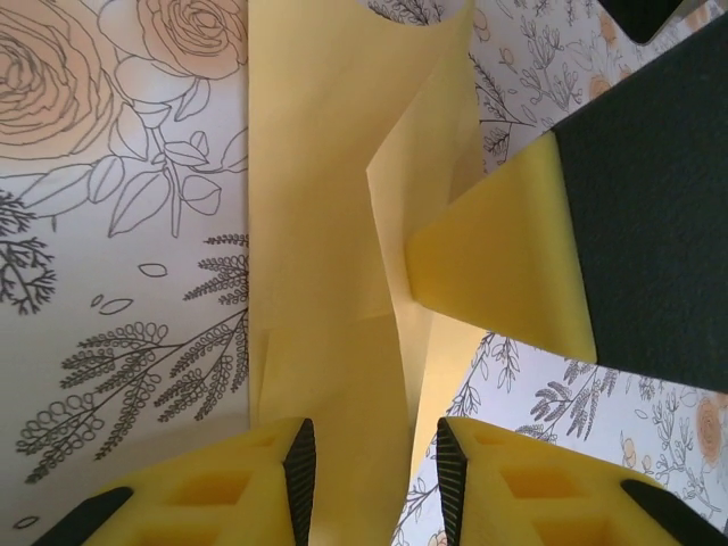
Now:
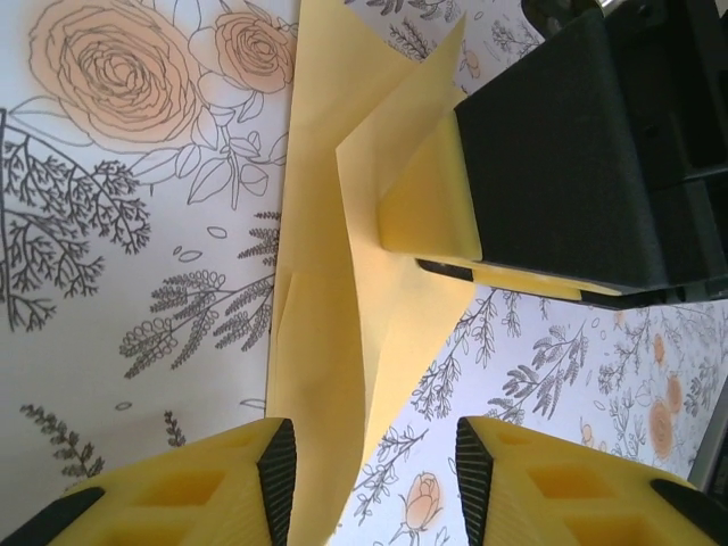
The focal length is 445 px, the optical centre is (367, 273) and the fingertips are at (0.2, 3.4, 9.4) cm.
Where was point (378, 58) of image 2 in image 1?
[373, 27]
